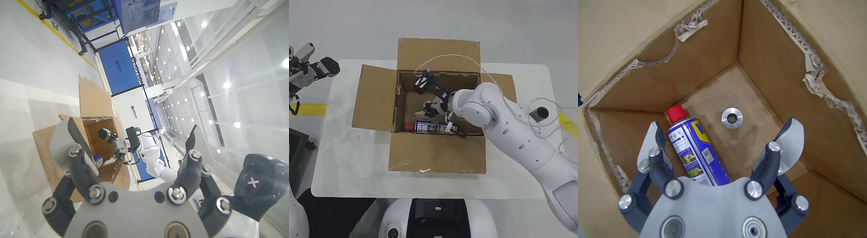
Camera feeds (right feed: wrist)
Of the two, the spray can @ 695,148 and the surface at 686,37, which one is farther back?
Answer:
The spray can @ 695,148.
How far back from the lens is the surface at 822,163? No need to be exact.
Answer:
165 mm.
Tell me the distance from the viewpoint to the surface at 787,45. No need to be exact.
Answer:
98 mm.
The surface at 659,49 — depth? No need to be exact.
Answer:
114 mm.
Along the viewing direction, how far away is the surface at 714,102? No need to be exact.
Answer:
248 mm.
